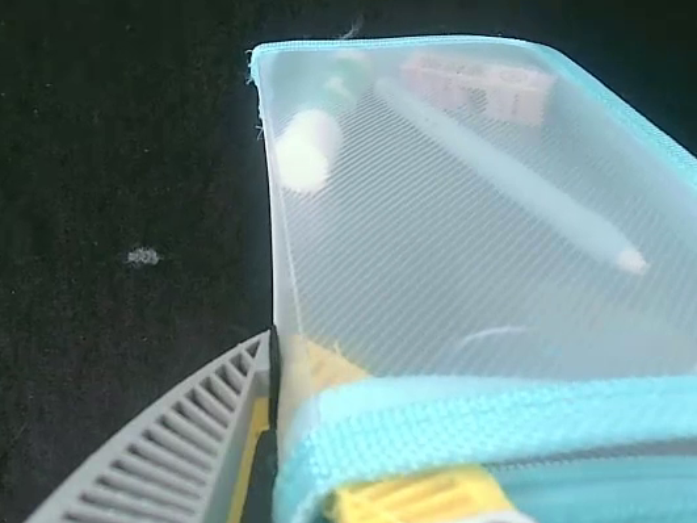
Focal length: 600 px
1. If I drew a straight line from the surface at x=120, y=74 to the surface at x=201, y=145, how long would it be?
~4.7 cm.
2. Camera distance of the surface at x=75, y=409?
~26.7 cm.
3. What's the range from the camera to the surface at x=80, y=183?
~26.4 cm.
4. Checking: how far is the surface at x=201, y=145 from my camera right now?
~26.7 cm.
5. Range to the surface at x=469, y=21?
~27.2 cm.
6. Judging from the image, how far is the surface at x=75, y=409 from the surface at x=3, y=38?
~16.7 cm.
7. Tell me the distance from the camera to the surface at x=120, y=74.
~26.4 cm.
